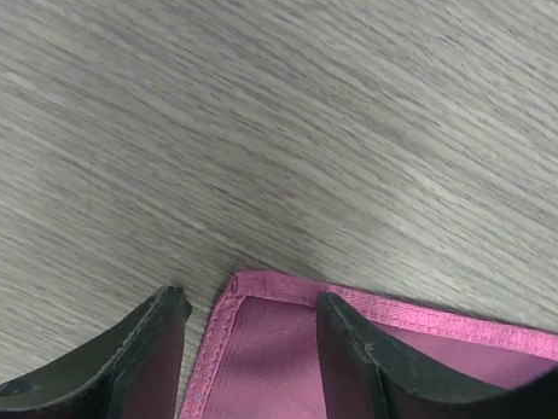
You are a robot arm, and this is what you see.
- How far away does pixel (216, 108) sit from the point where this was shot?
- ~138 mm
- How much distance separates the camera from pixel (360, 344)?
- ~96 mm
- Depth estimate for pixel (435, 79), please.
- ~139 mm
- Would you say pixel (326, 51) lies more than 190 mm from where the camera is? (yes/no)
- no
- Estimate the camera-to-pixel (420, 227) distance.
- ~149 mm
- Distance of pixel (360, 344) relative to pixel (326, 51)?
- ~82 mm
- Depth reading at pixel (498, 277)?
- ~154 mm
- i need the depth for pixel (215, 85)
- ~136 mm
